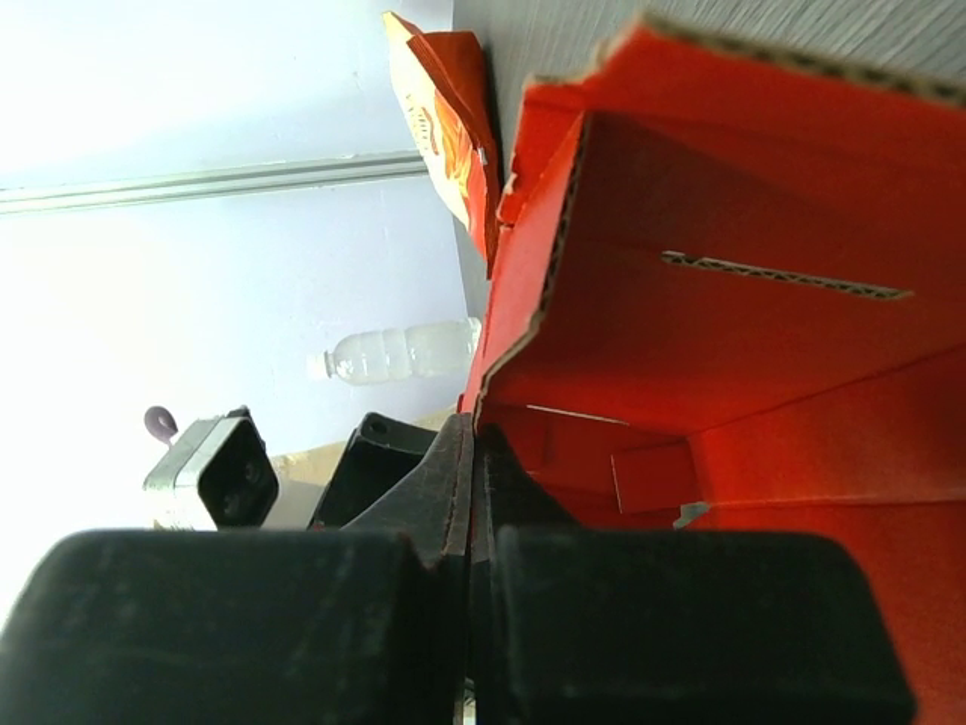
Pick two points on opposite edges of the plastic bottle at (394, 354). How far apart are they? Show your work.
Actual span ≈ 5.8 cm
Edge pixels: (392, 330), (398, 379)
Span in pixels = sqrt((398 - 392)^2 + (379 - 330)^2) = 49 px
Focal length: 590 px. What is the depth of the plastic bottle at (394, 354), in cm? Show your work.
Depth = focal length * actual span / span in pixels = 590 * 5.8 / 49 = 69.8 cm
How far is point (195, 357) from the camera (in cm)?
86.2
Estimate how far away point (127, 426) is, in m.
0.840
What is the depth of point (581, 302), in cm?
10.8
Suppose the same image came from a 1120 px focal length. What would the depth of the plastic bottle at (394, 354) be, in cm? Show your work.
Depth = focal length * actual span / span in pixels = 1120 * 5.8 / 49 = 132.6 cm
